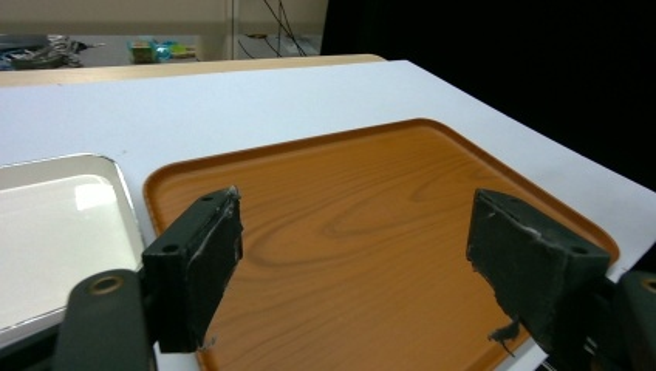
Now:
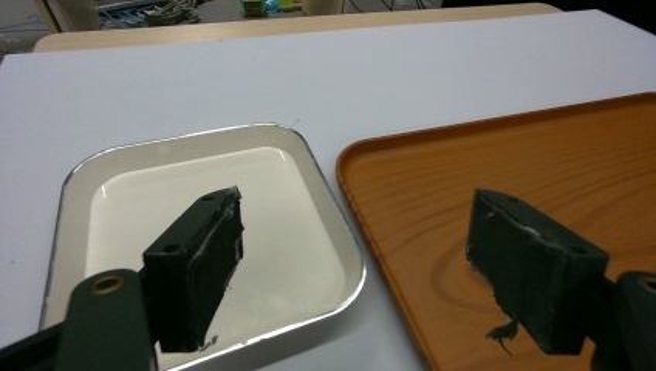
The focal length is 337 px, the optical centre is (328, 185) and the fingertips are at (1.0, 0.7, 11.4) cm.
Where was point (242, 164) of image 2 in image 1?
[56, 191]
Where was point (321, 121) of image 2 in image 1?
[144, 151]
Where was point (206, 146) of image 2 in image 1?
[20, 176]
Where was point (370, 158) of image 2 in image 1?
[181, 178]
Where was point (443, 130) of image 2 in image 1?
[250, 151]
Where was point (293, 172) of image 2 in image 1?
[107, 194]
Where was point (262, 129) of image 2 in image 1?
[78, 159]
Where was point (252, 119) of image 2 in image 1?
[73, 151]
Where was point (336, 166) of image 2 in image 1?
[144, 186]
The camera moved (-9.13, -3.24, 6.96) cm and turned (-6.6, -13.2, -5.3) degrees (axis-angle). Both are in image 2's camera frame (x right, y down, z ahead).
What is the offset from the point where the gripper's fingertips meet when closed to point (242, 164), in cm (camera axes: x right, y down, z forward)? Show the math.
Same point in image 1: (56, 191)
Lens distortion: small
Corrected for the turn = (56, 191) rotated by (6.6, 13.2, 5.3) degrees = (166, 135)
Disparity in x = 166 - 242 = -76 px
Pixels from centre = 166 - 328 = -162 px
Depth = (focal length * move right - pixels from centre * move ahead) / disparity = (337 * (-9.13) - (-162) * 6.96) / (-76) = (-3076.81 - (-1127.52)) / (-76) = -1949.29 / (-76) = 25.6 cm
Right of the camera = (x - centre x) * depth / focal length = (242 - 328) * 25.6 / 337 = -6.5 cm
Down from the camera = (y - centre y) * depth / focal length = (164 - 185) * 25.6 / 337 = -1.6 cm
From the fingertips = (right, down, depth) - fingertips = (-6.5, -1.6, 25.6) - (1.0, 0.7, 11.4) = (-7.5, -2.3, 14.2) cm
Between the fingers? no
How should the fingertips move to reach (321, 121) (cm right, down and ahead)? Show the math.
Same point in image 1: (144, 151)
Lens distortion: small
Corrected for the turn = (144, 151) rotated by (6.6, 13.2, 5.3) degrees = (238, 104)
Disparity in x = 238 - 321 = -83 px
Pixels from centre = 238 - 328 = -90 px
Depth = (focal length * move right - pixels from centre * move ahead) / disparity = (337 * (-9.13) - (-90) * 6.96) / (-83) = (-3076.81 - (-626.4)) / (-83) = -2450.41 / (-83) = 29.5 cm
Right of the camera = (x - centre x) * depth / focal length = (321 - 328) * 29.5 / 337 = -0.6 cm
Down from the camera = (y - centre y) * depth / focal length = (121 - 185) * 29.5 / 337 = -5.6 cm
From the fingertips = (right, down, depth) - fingertips = (-0.6, -5.6, 29.5) - (1.0, 0.7, 11.4) = (-1.6, -6.3, 18.1) cm
Between the fingers? no
